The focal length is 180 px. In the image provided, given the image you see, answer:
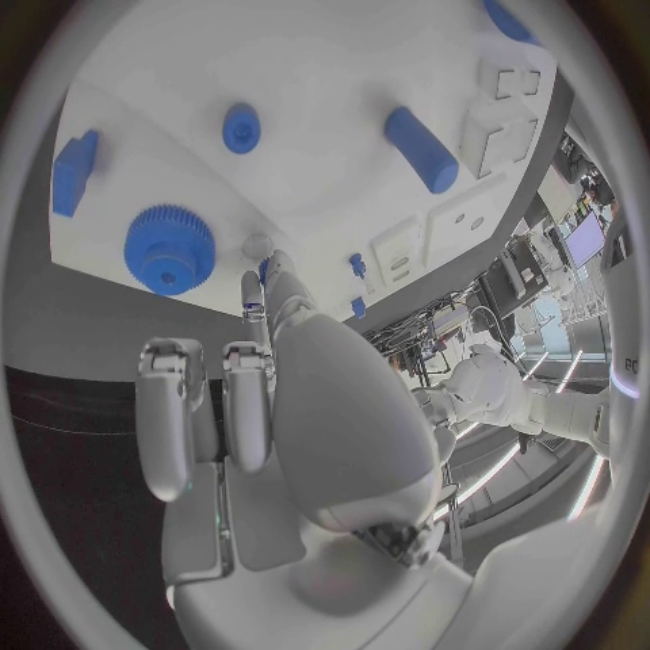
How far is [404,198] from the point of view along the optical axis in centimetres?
12.9

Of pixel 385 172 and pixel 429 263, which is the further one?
pixel 429 263

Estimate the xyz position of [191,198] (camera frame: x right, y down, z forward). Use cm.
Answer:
(-7.0, -5.6, 7.7)

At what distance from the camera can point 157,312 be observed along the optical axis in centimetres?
14.3

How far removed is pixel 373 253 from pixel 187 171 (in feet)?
0.58

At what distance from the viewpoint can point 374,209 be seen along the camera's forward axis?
133mm

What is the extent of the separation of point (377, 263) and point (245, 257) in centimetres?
14.9

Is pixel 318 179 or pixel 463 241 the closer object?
pixel 318 179

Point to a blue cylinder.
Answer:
[420,148]

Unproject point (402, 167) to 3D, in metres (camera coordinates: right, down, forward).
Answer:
(0.052, -0.078, 0.089)

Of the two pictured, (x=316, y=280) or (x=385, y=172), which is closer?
(x=385, y=172)

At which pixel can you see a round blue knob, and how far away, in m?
(241, 129), 0.044 m

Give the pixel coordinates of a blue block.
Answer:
(75,172)

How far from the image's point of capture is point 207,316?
0.19 meters

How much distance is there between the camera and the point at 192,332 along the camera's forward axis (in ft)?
0.67

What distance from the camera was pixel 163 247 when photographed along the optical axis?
0.08 m

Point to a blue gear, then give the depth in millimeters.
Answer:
(168, 248), 78 millimeters

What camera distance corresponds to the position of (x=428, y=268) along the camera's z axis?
269 millimetres

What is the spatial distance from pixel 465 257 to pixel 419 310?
0.29 metres

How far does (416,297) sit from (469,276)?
0.22 meters

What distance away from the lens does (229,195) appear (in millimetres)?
87
